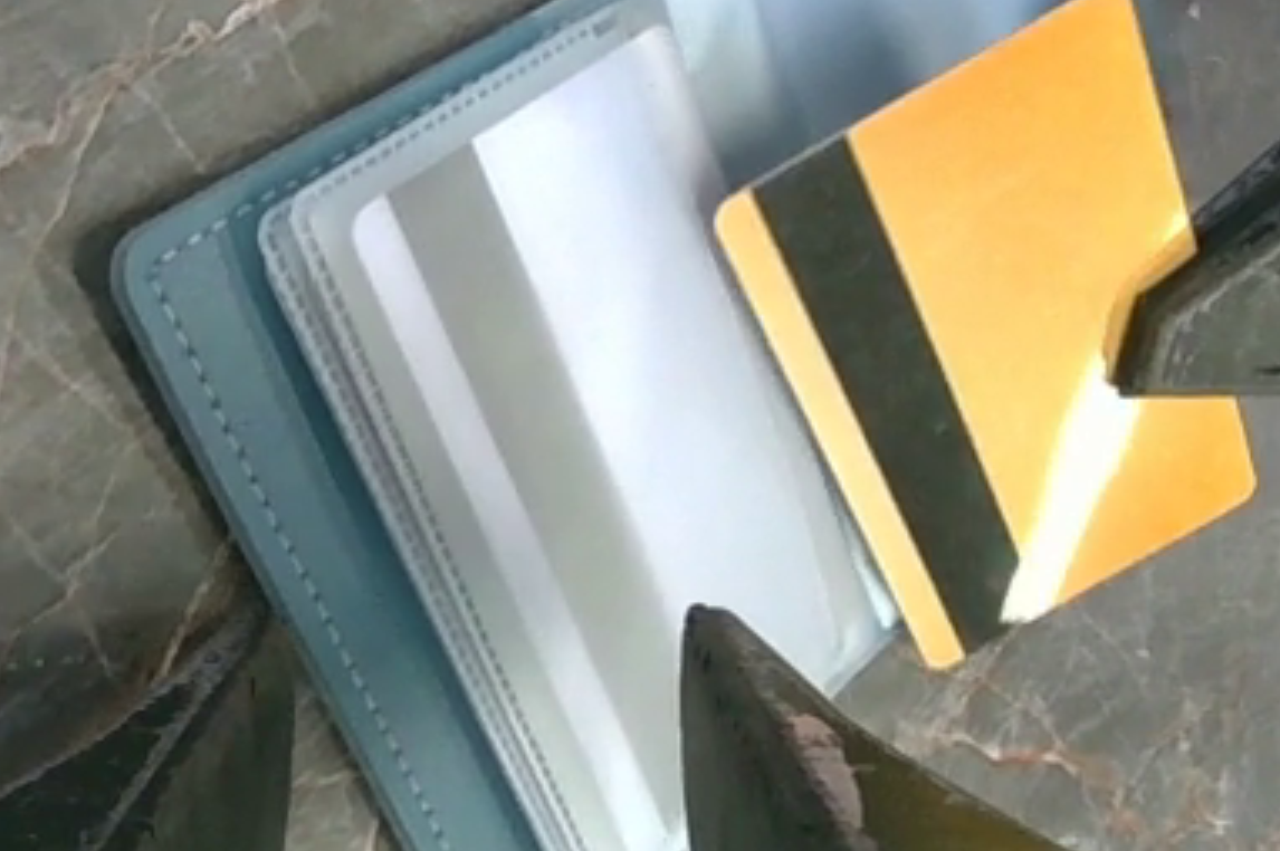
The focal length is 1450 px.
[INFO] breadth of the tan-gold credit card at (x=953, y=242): 5 centimeters
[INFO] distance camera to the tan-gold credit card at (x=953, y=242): 18 centimeters
